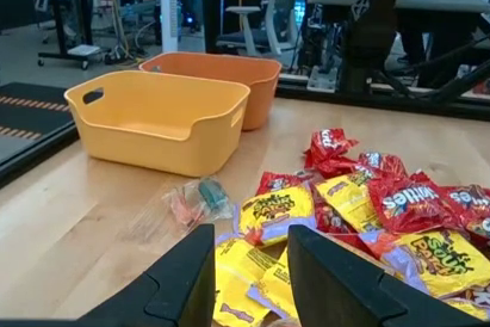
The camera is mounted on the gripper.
To drag the candy at (275, 210) away from the red sweet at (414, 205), should I pull it leftward in the picture?
=> yes
If you stuck a marker halfway between the candy at (275, 210) and the red sweet, which side of the marker would the candy at (275, 210) be on, right or left?
=> left
